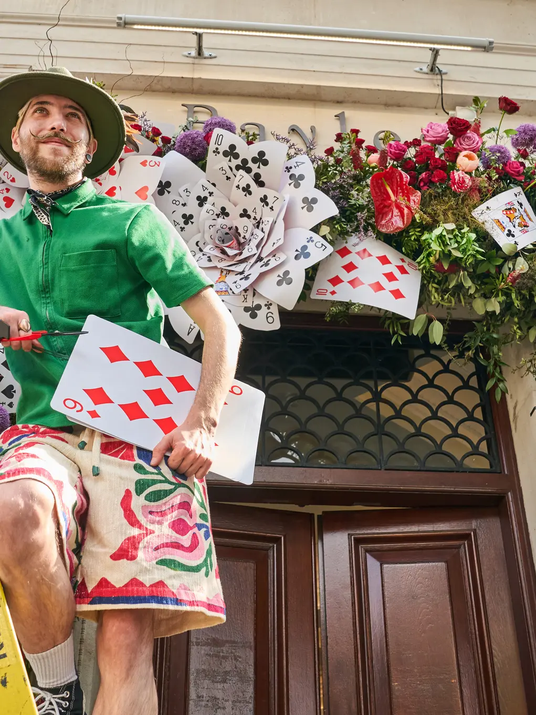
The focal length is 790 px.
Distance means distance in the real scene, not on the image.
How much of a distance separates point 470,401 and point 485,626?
1070 millimetres

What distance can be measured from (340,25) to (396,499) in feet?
9.33

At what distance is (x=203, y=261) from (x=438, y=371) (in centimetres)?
125

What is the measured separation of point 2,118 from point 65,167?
0.36m

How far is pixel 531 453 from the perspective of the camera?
3365 millimetres

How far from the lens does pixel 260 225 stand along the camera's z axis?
3338 mm

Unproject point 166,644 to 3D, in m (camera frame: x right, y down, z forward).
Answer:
(-0.40, 1.12, 3.08)

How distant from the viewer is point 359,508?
356 centimetres

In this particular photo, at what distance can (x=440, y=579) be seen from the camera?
10.9 ft

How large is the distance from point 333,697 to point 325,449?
0.99 metres

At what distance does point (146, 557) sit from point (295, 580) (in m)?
1.69

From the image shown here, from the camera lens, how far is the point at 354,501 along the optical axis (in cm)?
342

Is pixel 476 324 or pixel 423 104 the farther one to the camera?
pixel 423 104

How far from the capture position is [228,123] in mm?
3605

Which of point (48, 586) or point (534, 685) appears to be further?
point (534, 685)

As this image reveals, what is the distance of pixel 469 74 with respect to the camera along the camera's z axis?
4.45 meters

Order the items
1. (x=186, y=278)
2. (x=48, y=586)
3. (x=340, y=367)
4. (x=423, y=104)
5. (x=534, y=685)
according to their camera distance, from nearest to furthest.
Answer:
(x=48, y=586) → (x=186, y=278) → (x=534, y=685) → (x=340, y=367) → (x=423, y=104)

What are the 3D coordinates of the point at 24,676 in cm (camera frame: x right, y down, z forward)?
(-44, 58, 144)

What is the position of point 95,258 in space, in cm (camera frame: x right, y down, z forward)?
(-44, -26, 203)

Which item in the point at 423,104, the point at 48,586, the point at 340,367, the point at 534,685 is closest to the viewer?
the point at 48,586

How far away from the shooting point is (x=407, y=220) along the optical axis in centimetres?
328

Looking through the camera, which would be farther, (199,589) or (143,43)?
(143,43)

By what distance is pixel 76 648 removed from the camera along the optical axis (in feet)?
7.55
